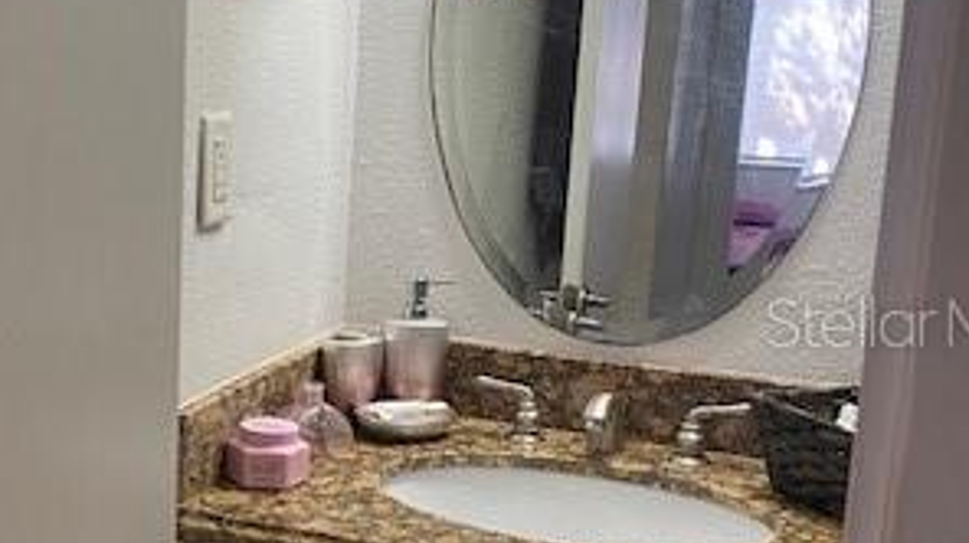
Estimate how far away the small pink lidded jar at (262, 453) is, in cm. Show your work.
Endpoints: (223, 454), (311, 454)
Actual size: about 10.2 cm
Size in the image = 311 - 223 = 88 px
Focal length: about 1540 px
Depth = focal length * actual size / size in the image = 1540 * 10.2 / 88 = 178.5 cm
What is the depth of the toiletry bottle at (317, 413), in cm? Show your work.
Endpoints: (301, 381), (345, 451)
Actual size: about 10.4 cm
Size in the image = sqrt((345 - 301)^2 + (451 - 381)^2) = 83 px
Depth = focal length * actual size / size in the image = 1540 * 10.4 / 83 = 193.0 cm
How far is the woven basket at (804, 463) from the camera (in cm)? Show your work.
Endpoints: (835, 389), (836, 522)
Actual size: about 15.4 cm
Size in the image = sqrt((836 - 835)^2 + (522 - 389)^2) = 133 px
Depth = focal length * actual size / size in the image = 1540 * 15.4 / 133 = 178.3 cm
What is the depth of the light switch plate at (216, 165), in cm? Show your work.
Endpoints: (214, 111), (213, 233)
Actual size: about 13.9 cm
Size in the image = sqrt((214 - 213)^2 + (233 - 111)^2) = 122 px
Depth = focal length * actual size / size in the image = 1540 * 13.9 / 122 = 175.5 cm
